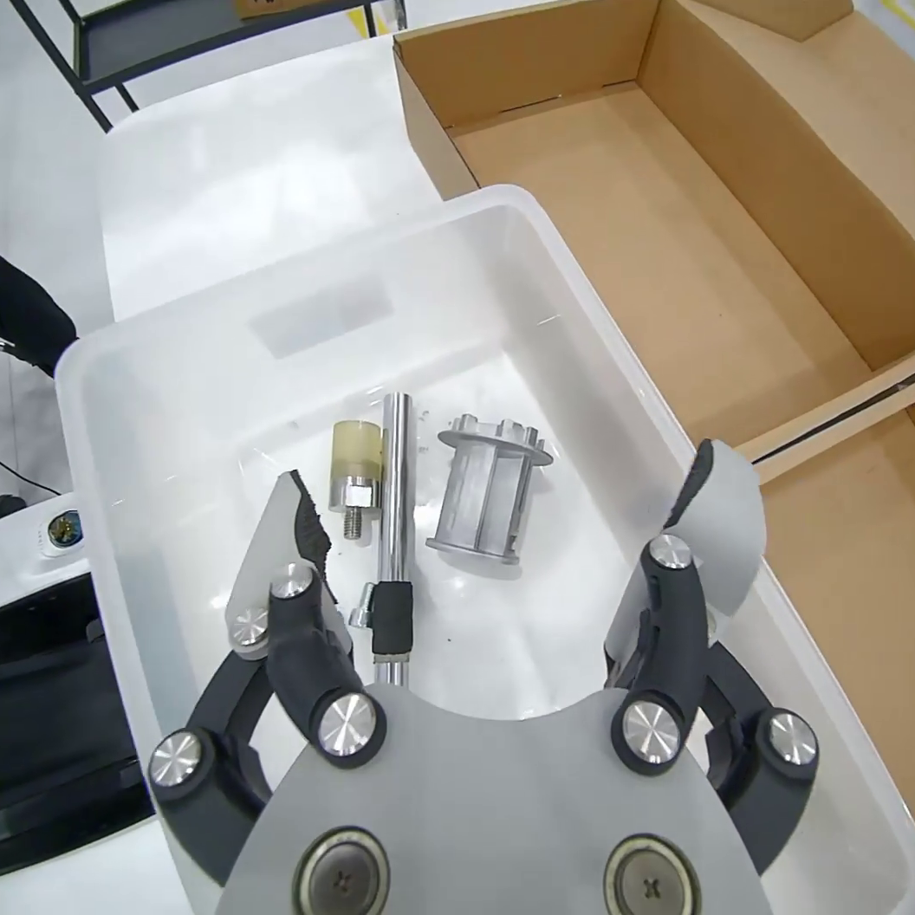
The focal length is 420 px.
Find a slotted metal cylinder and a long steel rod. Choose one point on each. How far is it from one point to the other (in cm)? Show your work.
Slotted metal cylinder: pixel (487, 493), depth ≈ 20.6 cm
Long steel rod: pixel (393, 493), depth ≈ 22.5 cm
Offset in the image plane ≈ 5.2 cm
Depth offset = 22.5 - 20.6 = 1.9 cm
Distance = √(offset in the image plane² + depth offset²) = √(5.2² + 1.9²) = 5.5 cm
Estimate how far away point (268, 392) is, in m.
0.223
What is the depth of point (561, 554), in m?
0.226
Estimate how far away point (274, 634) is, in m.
0.077
